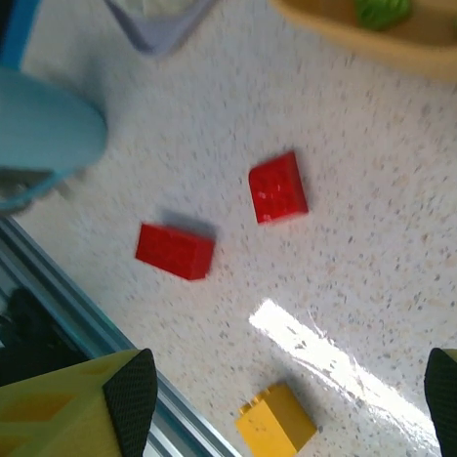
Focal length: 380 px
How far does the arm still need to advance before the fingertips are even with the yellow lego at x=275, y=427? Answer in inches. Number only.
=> 3.6
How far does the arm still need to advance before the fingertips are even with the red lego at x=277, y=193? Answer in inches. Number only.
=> 6.9
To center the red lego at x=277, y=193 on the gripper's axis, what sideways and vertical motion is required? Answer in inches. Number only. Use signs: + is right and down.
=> [-0.3, 0.9]
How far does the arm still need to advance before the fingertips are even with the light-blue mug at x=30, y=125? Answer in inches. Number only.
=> 9.4
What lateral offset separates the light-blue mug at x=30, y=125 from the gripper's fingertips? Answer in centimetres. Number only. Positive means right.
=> -20.6
